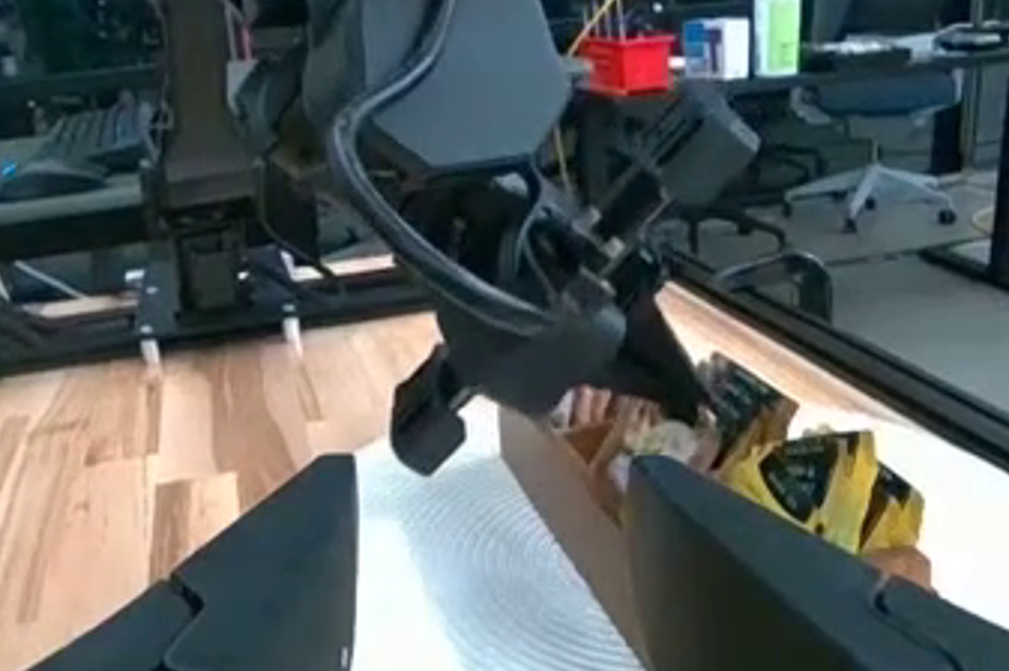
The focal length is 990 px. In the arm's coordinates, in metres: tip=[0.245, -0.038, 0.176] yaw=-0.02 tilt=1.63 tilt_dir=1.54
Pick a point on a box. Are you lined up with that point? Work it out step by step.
Box: at (756, 459)
Going straight down, the gripper lands: below the picture
Error right in the picture ≈ 0.104 m
Error up in the picture ≈ 0.233 m
Picture right, in the arm's axes = (cos(yaw), sin(yaw)) = (cos(-0.02), sin(-0.02)) = (1.000, -0.020)
Picture up, in the arm's axes = (-sin(yaw), cos(yaw)) = (0.020, 1.000)
Move = error right * picture right + error up * picture up = 0.104 * (1.000, -0.020) + 0.233 * (0.020, 1.000) = (0.109, 0.231) m
Target = tip + move = (0.245, -0.038) + (0.109, 0.231) = (0.354, 0.193) m
Distance to move = sqrt(0.109^2 + 0.231^2) = 0.255 m
Lined up (within 0.02 m)? 0.255 >= 0.02, so no
